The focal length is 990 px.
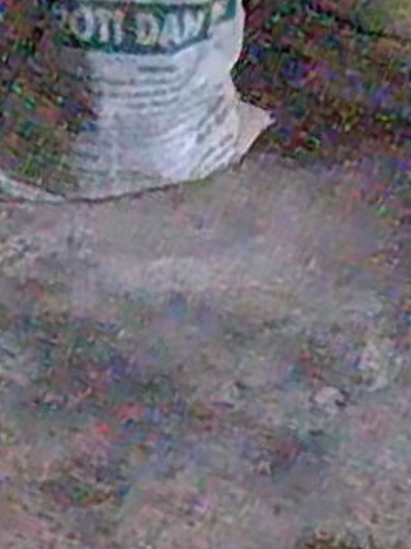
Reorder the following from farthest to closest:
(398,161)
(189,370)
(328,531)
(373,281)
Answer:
(398,161), (373,281), (189,370), (328,531)

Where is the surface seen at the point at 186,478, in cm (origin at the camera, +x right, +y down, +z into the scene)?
(-1.8, 19.8, 94.8)

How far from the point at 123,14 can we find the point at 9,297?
338 millimetres

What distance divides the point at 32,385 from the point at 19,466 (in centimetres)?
10.8

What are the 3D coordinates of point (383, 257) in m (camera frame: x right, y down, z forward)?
(0.216, -0.018, 1.238)

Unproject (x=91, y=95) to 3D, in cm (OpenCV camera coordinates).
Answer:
(-13.3, -20.7, 117.5)

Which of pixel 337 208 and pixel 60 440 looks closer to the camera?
pixel 60 440

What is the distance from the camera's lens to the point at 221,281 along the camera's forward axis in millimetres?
1198

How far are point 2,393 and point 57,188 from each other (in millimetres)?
324

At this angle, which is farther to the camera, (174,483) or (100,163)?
(100,163)

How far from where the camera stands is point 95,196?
123.5 centimetres

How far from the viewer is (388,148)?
1384 millimetres

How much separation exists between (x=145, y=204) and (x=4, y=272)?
22.8 cm

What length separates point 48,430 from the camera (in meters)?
0.971

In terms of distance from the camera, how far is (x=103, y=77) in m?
1.163

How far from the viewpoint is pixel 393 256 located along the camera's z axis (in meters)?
1.242

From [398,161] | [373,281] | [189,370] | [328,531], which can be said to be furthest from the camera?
[398,161]

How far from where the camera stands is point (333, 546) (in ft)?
3.017

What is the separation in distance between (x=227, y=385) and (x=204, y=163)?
1.203 feet

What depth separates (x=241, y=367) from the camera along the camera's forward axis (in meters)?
1.084

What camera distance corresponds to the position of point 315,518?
3.085 ft

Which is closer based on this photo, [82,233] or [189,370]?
[189,370]

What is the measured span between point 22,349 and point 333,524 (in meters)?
0.379
